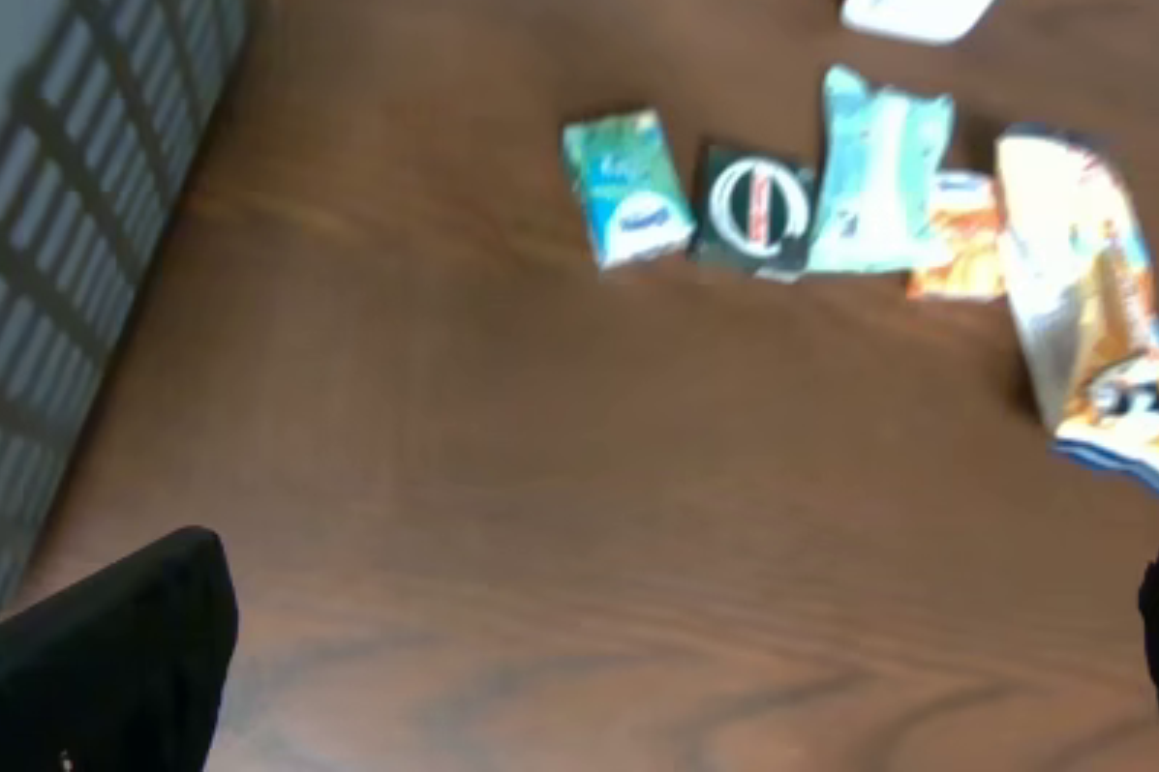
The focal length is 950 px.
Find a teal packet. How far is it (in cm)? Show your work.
Pixel: (620, 163)
Endpoints: (605, 120), (650, 258)
Span in the image = √((650 − 605)² + (258 − 120)²) = 145 px
Actual span ≈ 7.8 cm
Depth = focal length × actual span ÷ span in the image = 950 × 7.8 ÷ 145 = 51.1 cm
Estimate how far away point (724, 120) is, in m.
0.557
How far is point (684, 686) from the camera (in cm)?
45.0
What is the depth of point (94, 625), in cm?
7.8
